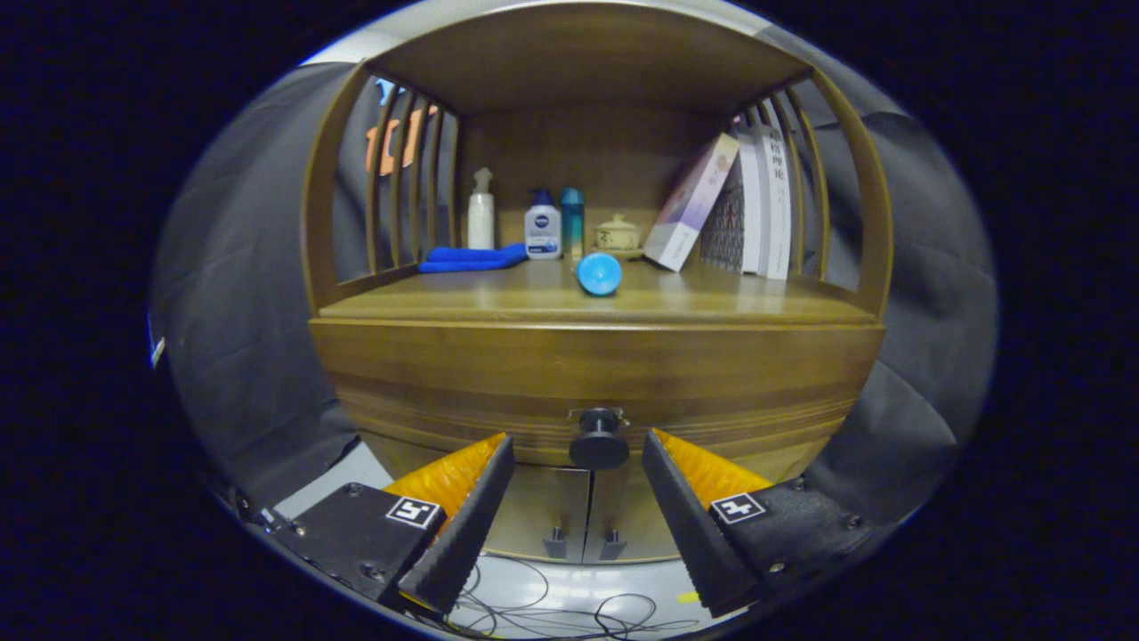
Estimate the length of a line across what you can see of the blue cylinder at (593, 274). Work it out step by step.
Actual size: about 3.2 cm
Edge pixels: (576, 274), (621, 274)
Apparent size = 621 - 576 = 45 px
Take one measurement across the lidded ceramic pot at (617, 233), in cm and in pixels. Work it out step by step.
Actual size: about 7.1 cm
Edge pixels: (594, 234), (642, 234)
Apparent size = 642 - 594 = 48 px
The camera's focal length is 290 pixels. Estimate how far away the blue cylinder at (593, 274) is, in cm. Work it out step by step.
Distance = focal length * actual size / apparent size = 290 * 3.2 / 45 = 20.6 cm
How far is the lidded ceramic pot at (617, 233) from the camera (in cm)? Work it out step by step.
Distance = focal length * actual size / apparent size = 290 * 7.1 / 48 = 42.9 cm
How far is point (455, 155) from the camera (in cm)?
41.2
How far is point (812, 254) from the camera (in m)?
0.264
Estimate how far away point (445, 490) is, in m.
0.083
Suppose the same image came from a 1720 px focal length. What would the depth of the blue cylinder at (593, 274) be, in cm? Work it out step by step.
Distance = focal length * actual size / apparent size = 1720 * 3.2 / 45 = 122.3 cm
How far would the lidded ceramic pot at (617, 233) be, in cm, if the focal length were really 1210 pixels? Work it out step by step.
Distance = focal length * actual size / apparent size = 1210 * 7.1 / 48 = 179.0 cm
